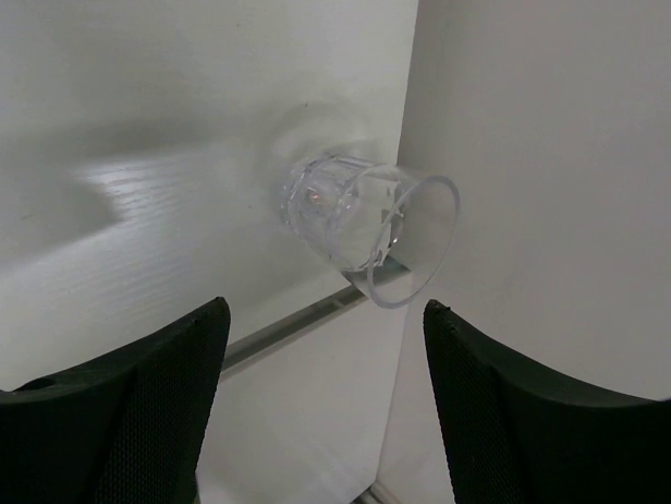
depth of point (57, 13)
Point (57, 13) is at a depth of 0.125 meters.
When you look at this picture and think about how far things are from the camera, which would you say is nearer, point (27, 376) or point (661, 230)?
Between point (27, 376) and point (661, 230), the one more in the foreground is point (27, 376).
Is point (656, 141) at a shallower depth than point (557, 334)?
Yes.
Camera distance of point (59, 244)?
The range from the camera to point (59, 244) is 0.152 meters.
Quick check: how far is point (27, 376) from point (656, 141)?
The distance from point (27, 376) to point (656, 141) is 0.287 meters.
